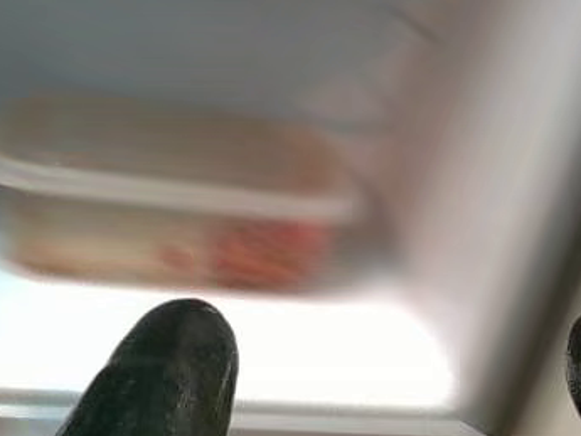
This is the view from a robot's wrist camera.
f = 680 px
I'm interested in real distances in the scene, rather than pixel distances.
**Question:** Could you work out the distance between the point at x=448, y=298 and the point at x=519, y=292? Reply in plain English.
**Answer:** It's about 6.7 cm.

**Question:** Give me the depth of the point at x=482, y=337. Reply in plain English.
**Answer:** It's roughly 31.3 cm from the lens.

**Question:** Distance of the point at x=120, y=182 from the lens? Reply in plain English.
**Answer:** The camera is 33.6 cm from the point at x=120, y=182.

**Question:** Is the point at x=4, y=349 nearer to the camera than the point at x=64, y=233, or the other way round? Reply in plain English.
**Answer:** The point at x=4, y=349 is nearer.

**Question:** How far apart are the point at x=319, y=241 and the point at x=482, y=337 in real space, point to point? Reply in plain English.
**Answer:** Just about 9.7 cm.

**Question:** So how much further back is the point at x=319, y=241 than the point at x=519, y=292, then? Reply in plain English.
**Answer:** By about 6.5 cm.

